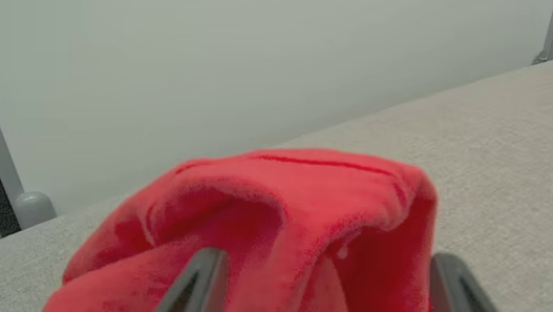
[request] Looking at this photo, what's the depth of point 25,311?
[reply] 28.0 cm.
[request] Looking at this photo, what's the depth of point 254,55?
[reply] 71.4 cm.
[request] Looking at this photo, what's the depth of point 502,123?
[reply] 42.9 cm.
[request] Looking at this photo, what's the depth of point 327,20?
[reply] 75.5 cm.
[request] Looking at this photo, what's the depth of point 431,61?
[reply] 91.1 cm.
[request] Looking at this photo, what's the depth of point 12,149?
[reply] 59.5 cm.
